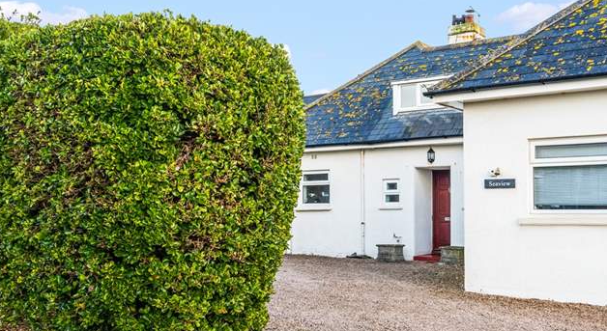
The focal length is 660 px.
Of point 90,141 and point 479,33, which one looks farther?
point 479,33

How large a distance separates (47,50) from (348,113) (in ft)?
43.0

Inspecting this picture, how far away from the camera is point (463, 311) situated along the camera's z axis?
9300mm

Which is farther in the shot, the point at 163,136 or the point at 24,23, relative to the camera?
the point at 24,23

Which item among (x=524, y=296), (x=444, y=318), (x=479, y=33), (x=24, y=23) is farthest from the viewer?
(x=479, y=33)

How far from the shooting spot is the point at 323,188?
58.2ft

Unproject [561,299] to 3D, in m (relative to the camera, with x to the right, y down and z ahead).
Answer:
(4.10, 2.14, 10.13)

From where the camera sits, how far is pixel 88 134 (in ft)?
16.6

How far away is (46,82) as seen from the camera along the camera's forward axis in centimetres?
548

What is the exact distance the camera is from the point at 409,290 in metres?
10.9

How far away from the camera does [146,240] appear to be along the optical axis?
4886 mm

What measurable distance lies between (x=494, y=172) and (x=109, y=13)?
7146 millimetres

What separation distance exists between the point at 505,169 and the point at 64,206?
7511mm

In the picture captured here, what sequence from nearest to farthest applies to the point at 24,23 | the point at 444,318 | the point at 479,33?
the point at 444,318 → the point at 24,23 → the point at 479,33

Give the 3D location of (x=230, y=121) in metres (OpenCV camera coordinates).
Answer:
(-0.56, -0.34, 5.14)

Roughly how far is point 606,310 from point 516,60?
432 cm

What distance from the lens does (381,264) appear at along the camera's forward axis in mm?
15093

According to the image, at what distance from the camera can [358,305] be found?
30.7 ft

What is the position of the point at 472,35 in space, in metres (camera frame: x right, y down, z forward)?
(5.10, -3.92, 19.65)

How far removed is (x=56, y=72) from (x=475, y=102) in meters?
7.39

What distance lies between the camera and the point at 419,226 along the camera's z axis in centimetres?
1606

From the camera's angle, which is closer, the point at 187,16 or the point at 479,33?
the point at 187,16

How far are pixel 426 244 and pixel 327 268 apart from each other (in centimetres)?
350
